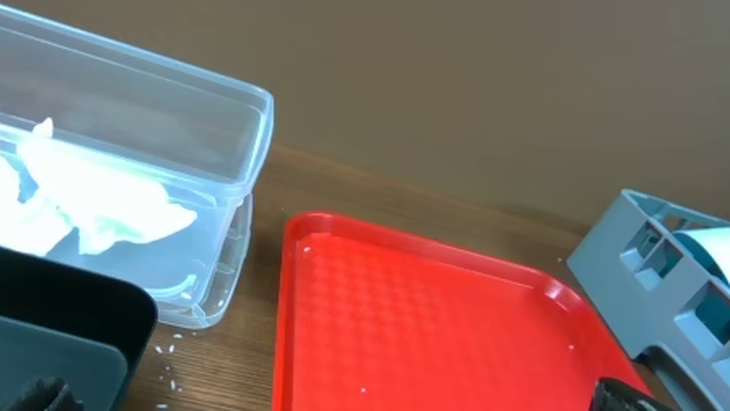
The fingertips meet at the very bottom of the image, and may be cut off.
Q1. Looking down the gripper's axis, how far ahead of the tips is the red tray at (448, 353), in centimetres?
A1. 23.7 cm.

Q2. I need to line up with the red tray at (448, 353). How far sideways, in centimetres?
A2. Right 8.4 cm.

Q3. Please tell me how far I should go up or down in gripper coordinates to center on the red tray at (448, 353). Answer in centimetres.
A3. Down 18.9 cm.

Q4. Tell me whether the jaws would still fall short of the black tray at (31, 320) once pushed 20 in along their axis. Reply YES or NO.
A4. NO.

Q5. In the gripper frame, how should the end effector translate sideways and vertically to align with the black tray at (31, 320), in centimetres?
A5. Left 16.7 cm / down 10.5 cm.

